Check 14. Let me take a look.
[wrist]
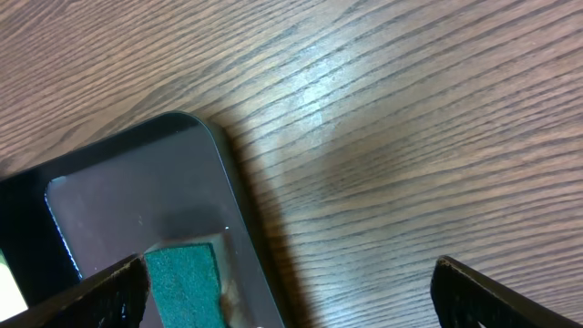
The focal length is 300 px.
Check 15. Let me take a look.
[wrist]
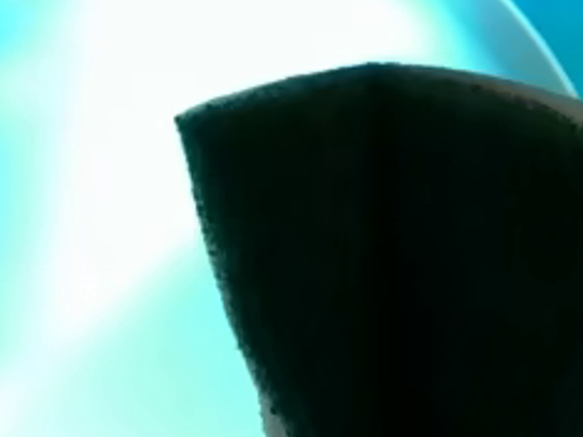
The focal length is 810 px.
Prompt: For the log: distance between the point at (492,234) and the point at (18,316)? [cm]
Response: 15 centimeters.

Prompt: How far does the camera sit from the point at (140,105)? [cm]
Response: 19 centimeters.

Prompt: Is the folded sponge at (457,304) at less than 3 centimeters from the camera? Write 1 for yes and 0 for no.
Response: 0

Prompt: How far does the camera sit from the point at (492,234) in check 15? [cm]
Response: 7 centimeters.

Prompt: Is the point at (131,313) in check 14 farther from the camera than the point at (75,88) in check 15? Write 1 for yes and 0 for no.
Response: 0

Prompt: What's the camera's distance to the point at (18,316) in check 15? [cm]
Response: 19 centimeters.

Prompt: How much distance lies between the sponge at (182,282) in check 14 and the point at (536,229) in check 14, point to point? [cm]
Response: 24 centimeters.

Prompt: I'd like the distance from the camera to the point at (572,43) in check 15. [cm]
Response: 17 centimeters.

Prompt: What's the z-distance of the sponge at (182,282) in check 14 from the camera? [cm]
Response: 21 centimeters.

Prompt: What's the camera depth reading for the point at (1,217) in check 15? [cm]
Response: 20 centimeters.

